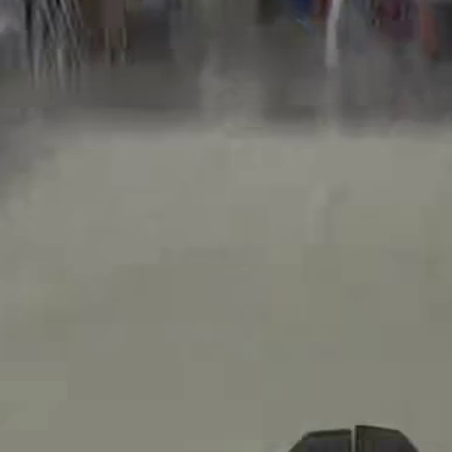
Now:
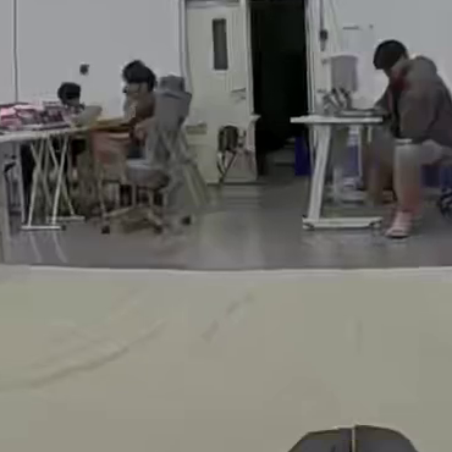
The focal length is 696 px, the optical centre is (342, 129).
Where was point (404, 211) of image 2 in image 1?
[422, 52]
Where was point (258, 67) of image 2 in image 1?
out of view
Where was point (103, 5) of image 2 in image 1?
out of view
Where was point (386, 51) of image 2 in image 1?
out of view
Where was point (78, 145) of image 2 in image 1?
out of view
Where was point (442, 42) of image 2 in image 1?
out of view
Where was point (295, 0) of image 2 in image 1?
out of view
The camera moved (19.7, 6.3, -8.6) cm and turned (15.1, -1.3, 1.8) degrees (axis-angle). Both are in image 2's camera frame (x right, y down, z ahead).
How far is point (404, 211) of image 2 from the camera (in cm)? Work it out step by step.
In image 1: (422, 52)
Lens distortion: small
Corrected for the turn = (422, 52) rotated by (-15.1, 1.3, -1.8) degrees = (439, 234)
Disparity in x = 439 - 404 = 35 px
Pixels from centre = 439 - 342 = 97 px
Depth = (focal length * move right - pixels from centre * move ahead) / disparity = (696 * 19.7 - 97 * (-8.6)) / 35 = (13711.2 - (-834.2)) / 35 = 14545.4 / 35 = 415.6 cm
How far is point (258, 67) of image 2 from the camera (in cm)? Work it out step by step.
In image 1: out of view, so can't triangulate
Depth ~ 735.7 cm
